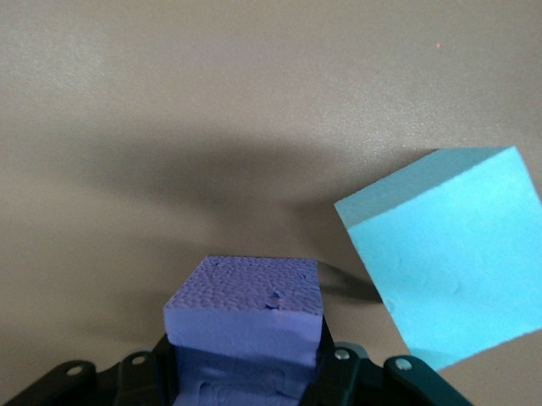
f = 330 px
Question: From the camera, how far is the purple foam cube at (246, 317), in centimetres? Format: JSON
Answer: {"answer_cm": 11.0}

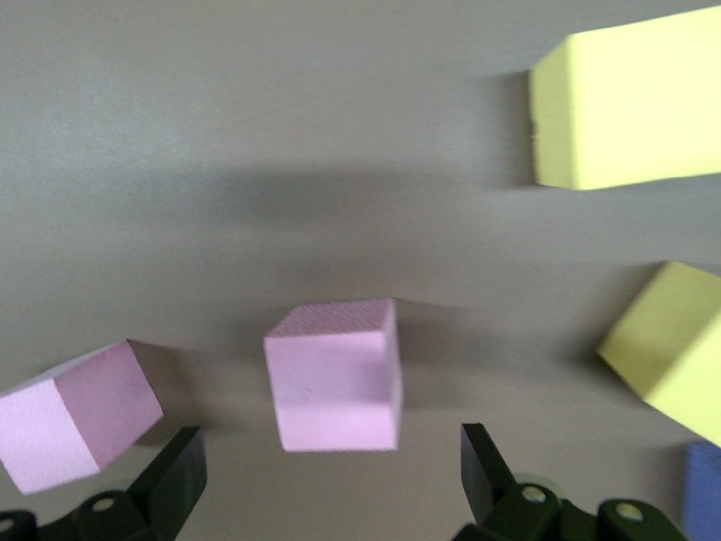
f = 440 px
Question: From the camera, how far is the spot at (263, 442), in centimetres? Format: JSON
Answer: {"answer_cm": 29.8}

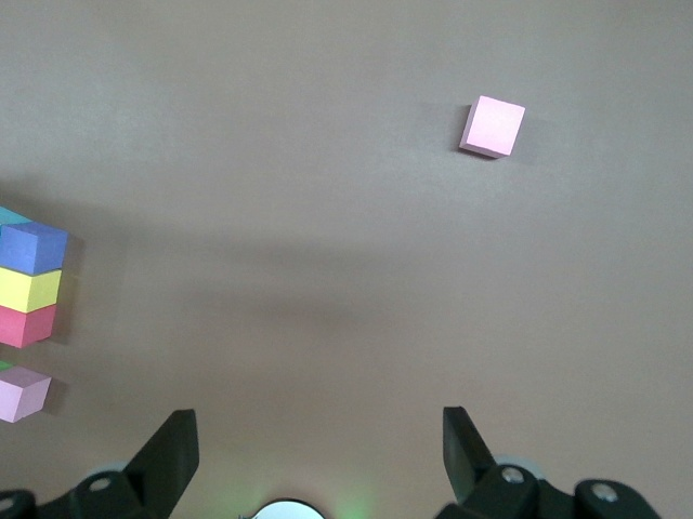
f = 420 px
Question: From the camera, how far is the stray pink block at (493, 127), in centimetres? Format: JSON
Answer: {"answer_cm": 53.9}

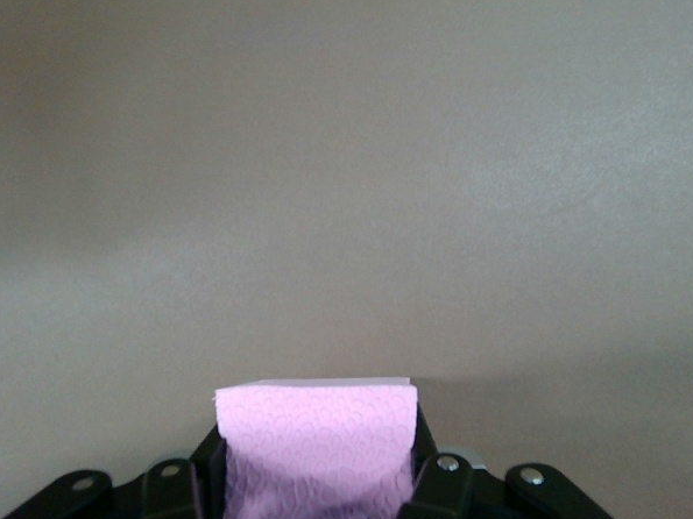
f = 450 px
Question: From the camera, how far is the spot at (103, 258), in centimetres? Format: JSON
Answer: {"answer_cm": 22.4}

